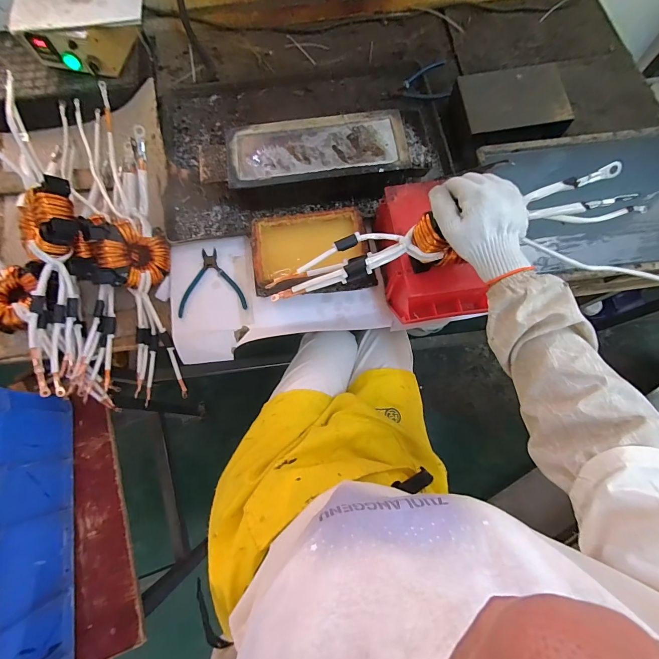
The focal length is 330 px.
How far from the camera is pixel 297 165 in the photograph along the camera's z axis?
2.039ft

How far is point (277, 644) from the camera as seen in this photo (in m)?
0.189

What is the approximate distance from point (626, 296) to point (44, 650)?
1.661 m

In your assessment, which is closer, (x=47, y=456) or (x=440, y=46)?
(x=47, y=456)

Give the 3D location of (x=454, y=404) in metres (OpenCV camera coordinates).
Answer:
(0.511, 0.308, 1.367)

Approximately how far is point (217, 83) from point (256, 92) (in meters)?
0.101

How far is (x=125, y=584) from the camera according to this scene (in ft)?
2.008

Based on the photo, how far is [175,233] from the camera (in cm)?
67.4

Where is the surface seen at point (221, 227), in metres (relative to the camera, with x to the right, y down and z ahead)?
(-0.222, -0.209, 0.683)

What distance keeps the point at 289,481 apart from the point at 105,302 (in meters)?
0.464

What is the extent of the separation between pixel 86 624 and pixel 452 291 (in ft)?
2.857

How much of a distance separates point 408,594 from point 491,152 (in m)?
0.725

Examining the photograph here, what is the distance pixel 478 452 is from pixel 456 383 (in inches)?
10.86

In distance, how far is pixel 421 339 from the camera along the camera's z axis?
4.246 feet

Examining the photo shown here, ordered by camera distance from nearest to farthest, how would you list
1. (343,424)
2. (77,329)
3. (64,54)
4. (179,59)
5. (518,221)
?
(518,221), (343,424), (77,329), (64,54), (179,59)

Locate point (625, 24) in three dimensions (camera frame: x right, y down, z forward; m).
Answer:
(0.825, -0.851, 0.929)

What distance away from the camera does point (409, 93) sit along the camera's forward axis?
763 millimetres

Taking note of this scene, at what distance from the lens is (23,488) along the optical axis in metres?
0.573

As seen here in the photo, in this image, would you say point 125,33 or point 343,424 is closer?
point 343,424

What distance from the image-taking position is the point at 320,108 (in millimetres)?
759

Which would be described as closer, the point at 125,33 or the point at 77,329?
the point at 77,329

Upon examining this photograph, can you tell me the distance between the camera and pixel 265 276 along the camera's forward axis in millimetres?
583

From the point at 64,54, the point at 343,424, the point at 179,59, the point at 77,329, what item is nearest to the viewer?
the point at 343,424
